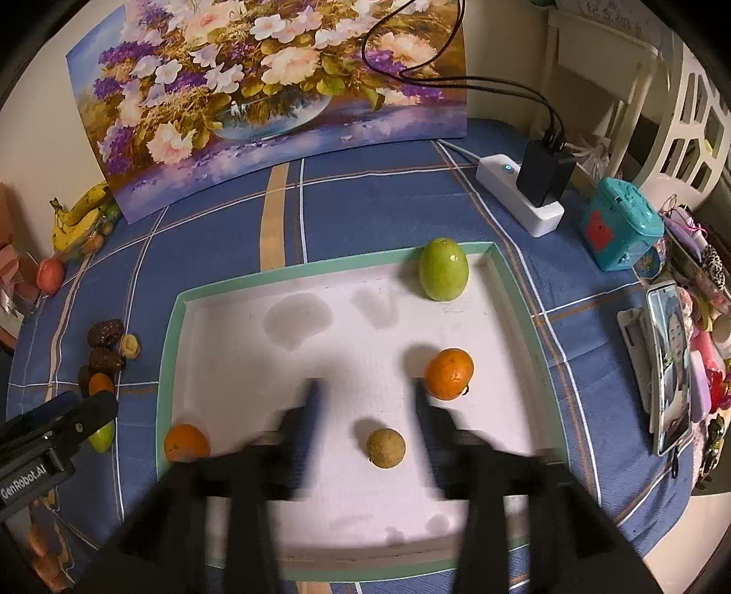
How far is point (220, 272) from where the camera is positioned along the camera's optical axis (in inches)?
10.22

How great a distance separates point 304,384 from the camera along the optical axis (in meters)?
0.20

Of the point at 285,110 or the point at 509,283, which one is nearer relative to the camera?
the point at 509,283

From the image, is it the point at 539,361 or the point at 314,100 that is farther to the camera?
the point at 314,100

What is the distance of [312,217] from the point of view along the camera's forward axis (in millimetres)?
280

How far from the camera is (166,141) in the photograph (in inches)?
10.77

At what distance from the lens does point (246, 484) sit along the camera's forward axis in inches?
2.15

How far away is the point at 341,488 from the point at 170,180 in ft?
1.51

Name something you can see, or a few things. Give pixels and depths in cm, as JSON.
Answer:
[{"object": "white tray", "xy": [219, 292], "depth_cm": 22.9}]

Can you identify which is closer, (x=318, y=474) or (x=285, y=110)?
(x=318, y=474)

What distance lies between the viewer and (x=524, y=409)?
0.577ft

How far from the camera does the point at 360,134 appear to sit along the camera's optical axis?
0.34 metres

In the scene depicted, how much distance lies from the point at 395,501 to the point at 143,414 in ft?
0.79

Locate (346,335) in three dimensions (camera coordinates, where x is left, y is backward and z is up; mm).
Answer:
(13, -218, -17)

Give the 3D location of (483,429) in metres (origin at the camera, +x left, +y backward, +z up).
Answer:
(-0.085, -0.174, -0.083)

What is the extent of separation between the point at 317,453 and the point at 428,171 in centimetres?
32.7

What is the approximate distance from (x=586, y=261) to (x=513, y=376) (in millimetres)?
172

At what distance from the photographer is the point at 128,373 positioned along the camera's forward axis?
0.22 meters
